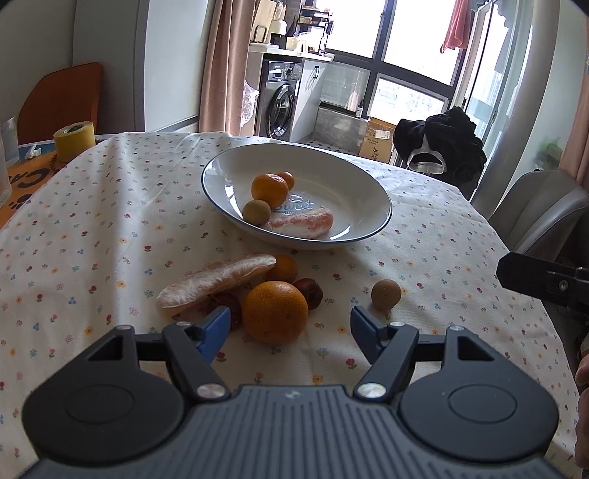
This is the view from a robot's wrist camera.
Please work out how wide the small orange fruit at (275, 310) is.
about 4.2 centimeters
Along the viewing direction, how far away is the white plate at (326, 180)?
about 35.1 centimeters
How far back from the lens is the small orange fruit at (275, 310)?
about 16.6 centimeters
